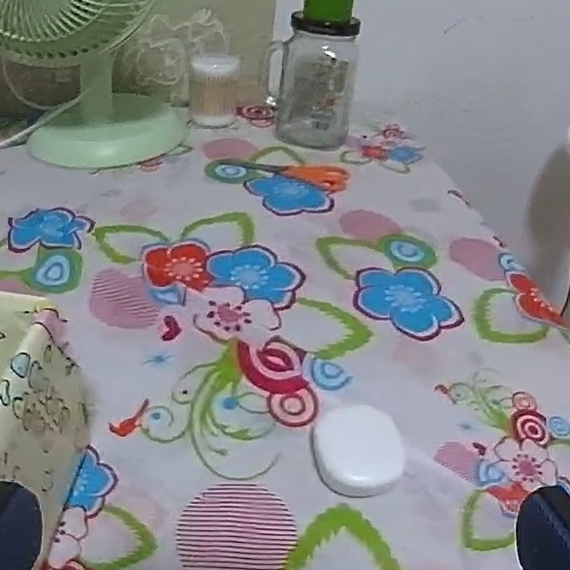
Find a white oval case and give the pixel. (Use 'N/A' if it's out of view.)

(358, 450)

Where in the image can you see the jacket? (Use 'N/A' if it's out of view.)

N/A

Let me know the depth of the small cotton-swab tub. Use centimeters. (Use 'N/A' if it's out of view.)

Close to 62.6 cm.

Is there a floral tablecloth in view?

yes

